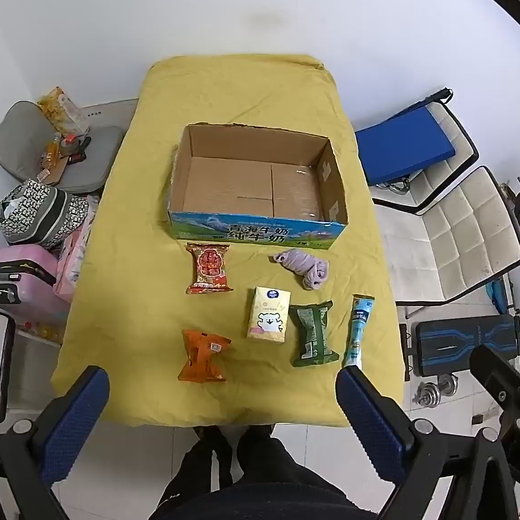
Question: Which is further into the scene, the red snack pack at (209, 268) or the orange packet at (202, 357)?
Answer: the red snack pack

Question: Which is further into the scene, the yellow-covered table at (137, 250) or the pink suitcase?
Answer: the pink suitcase

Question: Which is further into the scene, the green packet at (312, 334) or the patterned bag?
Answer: the patterned bag

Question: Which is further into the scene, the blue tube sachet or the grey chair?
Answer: the grey chair

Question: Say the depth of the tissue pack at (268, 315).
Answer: 46.7 centimeters

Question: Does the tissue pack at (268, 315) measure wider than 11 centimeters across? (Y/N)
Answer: N

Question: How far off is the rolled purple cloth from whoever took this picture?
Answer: 50.7 centimeters

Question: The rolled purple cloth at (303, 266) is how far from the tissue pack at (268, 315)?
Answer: 12.1 centimeters

